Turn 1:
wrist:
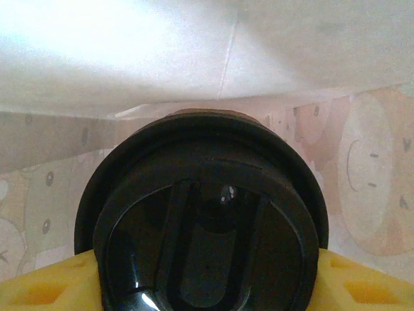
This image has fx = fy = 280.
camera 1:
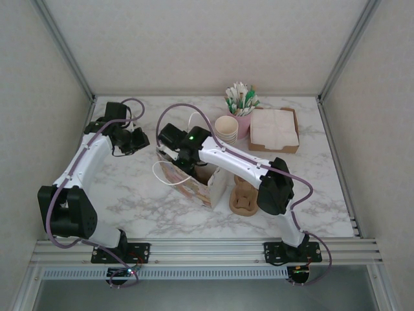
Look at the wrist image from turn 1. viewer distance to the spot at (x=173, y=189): 3.0 in
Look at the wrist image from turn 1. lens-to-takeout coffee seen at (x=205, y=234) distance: 3.1 in
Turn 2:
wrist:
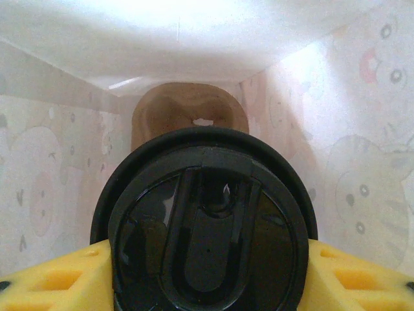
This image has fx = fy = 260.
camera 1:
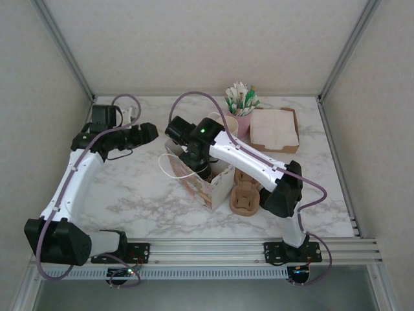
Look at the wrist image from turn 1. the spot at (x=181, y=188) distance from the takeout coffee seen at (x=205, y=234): 0.6 in
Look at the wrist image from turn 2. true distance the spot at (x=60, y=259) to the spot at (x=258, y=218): 2.5 in
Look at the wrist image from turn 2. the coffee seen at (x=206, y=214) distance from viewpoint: 3.4 in
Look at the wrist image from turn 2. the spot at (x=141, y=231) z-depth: 3.4 in
